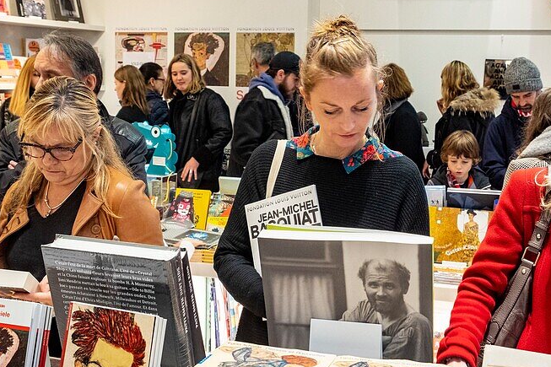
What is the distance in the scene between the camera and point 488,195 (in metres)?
2.96

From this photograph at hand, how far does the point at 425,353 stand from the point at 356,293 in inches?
6.0

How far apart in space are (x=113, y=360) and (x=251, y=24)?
5.83 m

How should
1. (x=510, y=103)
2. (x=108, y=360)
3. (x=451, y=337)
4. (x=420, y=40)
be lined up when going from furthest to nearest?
(x=420, y=40) → (x=510, y=103) → (x=451, y=337) → (x=108, y=360)

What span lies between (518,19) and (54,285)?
5.49m

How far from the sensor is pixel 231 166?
5.23 metres

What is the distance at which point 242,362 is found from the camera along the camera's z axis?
1124 mm

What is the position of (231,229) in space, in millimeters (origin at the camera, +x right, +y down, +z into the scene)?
(-101, 107, 1710)

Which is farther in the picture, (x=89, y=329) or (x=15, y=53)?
(x=15, y=53)

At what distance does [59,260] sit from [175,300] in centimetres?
20

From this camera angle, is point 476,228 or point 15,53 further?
point 15,53

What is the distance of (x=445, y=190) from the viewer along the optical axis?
295 centimetres

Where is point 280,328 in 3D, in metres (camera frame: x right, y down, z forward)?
(0.01, 0.25, 1.26)

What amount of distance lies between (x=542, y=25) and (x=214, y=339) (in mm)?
4804

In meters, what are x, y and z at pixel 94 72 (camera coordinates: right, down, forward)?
(-0.71, -0.43, 2.89)

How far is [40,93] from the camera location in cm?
203

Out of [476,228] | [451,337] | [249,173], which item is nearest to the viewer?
[451,337]

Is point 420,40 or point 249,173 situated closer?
point 249,173

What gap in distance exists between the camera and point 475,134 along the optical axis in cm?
503

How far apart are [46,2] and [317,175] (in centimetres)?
592

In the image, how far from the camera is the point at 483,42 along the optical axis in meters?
6.11

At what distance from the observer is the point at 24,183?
6.58ft

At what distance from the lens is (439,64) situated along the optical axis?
626cm
